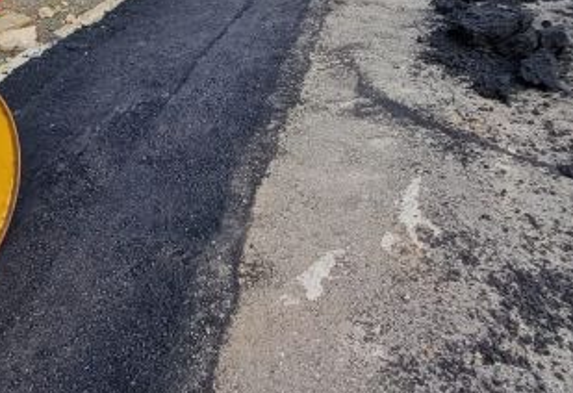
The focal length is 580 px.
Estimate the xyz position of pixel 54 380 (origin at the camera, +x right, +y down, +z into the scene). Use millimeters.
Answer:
(-836, 664, 2052)

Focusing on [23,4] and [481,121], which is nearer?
[481,121]

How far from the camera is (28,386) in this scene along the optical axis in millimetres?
2014

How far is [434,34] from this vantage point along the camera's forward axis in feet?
17.0

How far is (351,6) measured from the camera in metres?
5.72

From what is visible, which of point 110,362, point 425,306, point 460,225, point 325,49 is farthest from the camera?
point 325,49

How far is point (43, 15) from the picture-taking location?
490 cm

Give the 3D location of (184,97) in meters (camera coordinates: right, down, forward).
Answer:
(-0.71, -0.69, 3.97)

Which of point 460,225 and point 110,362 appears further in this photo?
point 460,225

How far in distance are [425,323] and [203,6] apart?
3990 mm

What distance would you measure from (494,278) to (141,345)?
1533 millimetres

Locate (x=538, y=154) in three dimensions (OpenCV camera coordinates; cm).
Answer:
(139, -26, 370)

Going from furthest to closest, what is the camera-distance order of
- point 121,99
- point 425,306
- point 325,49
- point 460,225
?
point 325,49 > point 121,99 > point 460,225 > point 425,306

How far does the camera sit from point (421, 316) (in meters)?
2.56

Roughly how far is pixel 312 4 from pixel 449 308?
390cm

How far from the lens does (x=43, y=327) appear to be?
2231 millimetres

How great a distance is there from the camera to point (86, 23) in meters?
4.96

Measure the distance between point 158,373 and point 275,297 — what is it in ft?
2.01

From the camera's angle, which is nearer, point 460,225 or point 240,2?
point 460,225

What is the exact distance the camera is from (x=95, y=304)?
2373 mm

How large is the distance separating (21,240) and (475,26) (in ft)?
12.4

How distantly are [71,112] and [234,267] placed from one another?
1774 mm

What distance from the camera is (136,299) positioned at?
2429mm
